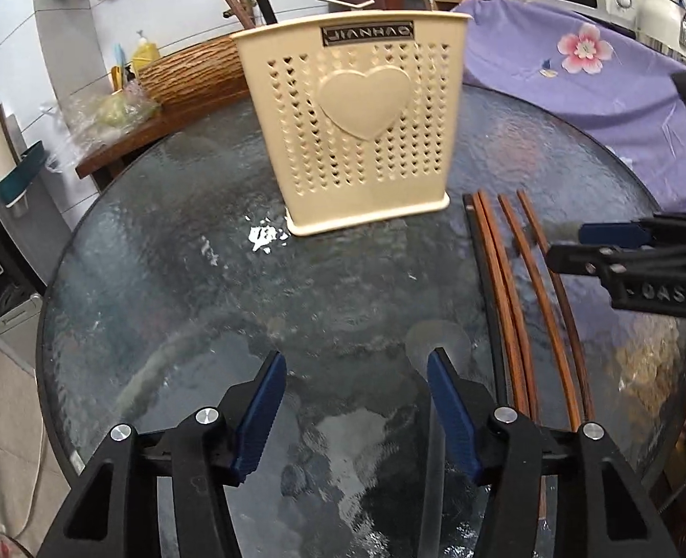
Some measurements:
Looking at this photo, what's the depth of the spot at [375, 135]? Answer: 18.6 centimetres.
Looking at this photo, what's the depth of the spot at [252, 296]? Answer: 21.0 centimetres.
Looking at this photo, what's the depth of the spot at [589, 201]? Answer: 23.8 centimetres.
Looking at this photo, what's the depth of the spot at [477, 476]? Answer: 6.0 centimetres.
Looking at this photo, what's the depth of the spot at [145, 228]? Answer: 28.9 centimetres.
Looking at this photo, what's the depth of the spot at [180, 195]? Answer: 32.1 centimetres.
